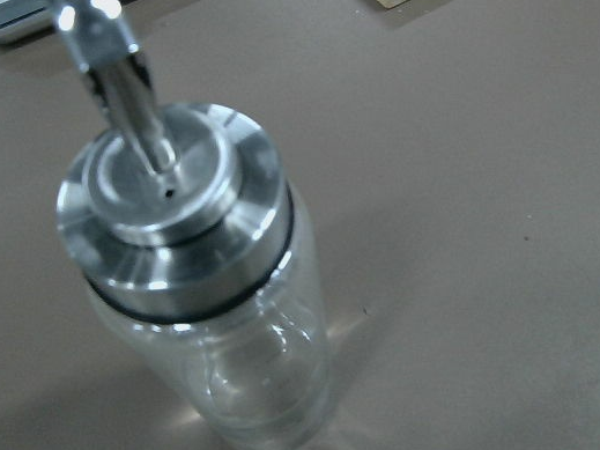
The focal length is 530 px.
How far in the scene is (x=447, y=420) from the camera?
243 millimetres

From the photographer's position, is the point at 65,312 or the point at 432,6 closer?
the point at 65,312

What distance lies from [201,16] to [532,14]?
0.24m

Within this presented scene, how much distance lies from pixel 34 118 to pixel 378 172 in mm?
236

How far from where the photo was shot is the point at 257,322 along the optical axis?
0.13 m

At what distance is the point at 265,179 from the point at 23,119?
31.4cm

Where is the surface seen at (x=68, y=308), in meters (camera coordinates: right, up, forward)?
(-0.125, -0.045, 0.289)

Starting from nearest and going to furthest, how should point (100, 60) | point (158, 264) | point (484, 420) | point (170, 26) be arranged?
point (100, 60), point (158, 264), point (484, 420), point (170, 26)

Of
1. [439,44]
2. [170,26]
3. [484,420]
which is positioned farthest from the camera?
[170,26]

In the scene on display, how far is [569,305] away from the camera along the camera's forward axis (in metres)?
0.26

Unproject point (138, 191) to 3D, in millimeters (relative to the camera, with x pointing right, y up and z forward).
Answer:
(-33, 7, 108)

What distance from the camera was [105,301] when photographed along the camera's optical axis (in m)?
0.12

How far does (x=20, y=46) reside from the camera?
405 millimetres

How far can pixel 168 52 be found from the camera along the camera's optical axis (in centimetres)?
38.6

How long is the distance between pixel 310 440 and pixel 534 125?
224mm

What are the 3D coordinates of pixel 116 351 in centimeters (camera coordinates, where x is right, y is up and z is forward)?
(-9.4, -6.4, 27.4)

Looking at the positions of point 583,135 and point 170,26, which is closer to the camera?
point 583,135

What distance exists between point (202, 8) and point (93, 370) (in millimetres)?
278

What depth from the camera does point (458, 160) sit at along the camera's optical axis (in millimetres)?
315

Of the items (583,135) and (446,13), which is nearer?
(583,135)

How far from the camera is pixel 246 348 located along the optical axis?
0.14m

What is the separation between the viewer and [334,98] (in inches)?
13.73

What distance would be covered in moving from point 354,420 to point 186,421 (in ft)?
0.26
